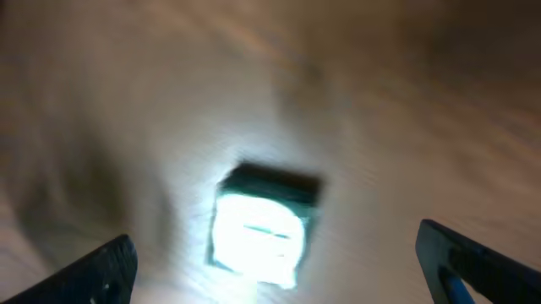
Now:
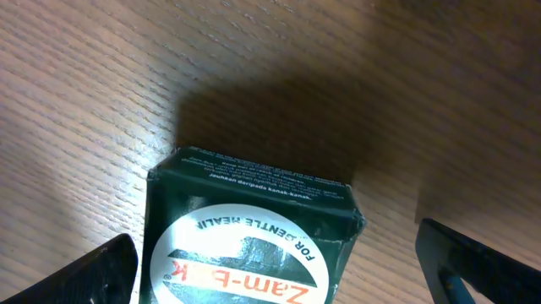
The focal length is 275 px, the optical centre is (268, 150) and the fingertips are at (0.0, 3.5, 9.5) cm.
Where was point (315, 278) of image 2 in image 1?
[295, 239]
